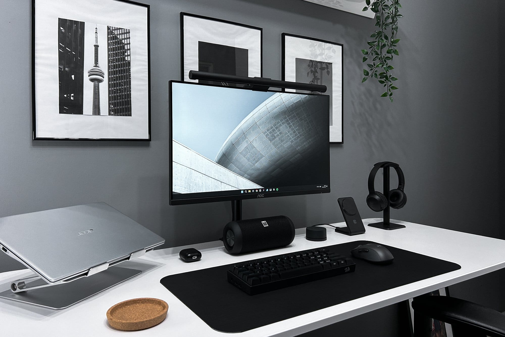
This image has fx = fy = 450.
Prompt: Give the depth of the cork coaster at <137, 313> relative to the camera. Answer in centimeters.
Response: Roughly 85.8 cm from the viewpoint.

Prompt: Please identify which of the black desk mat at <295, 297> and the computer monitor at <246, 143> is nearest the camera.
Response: The black desk mat is nearer the lens.

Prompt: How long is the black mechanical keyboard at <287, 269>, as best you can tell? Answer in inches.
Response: 11.6 in, roughly.

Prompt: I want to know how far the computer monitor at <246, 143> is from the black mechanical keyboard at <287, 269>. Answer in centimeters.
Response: Roughly 43.8 cm.

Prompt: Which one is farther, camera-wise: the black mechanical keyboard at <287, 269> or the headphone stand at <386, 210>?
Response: Probably the headphone stand.

